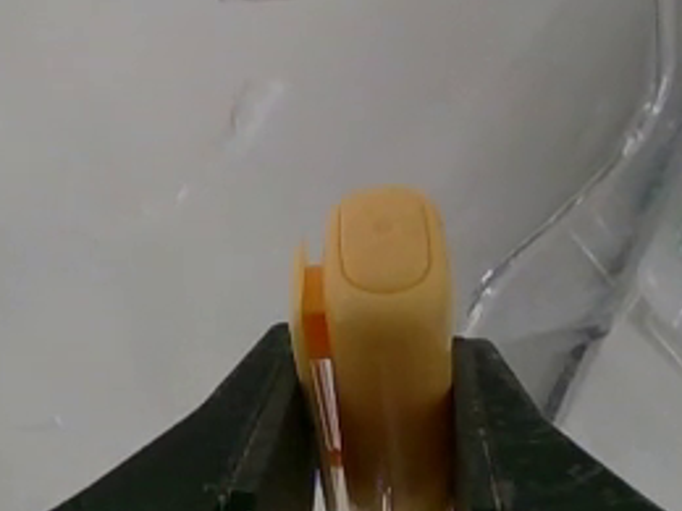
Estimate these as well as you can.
Q1. the depth at the spot at 400,339? Measure in m. Format: JSON
A1. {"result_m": 0.116}

Q2. By how much does the camera's distance to the spot at 497,163 exceed its distance to the spot at 305,315? Measure in m. Format: JSON
A2. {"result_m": 0.153}

Q3. Estimate depth: the spot at 30,480. Measure in m. Format: JSON
A3. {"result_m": 0.255}

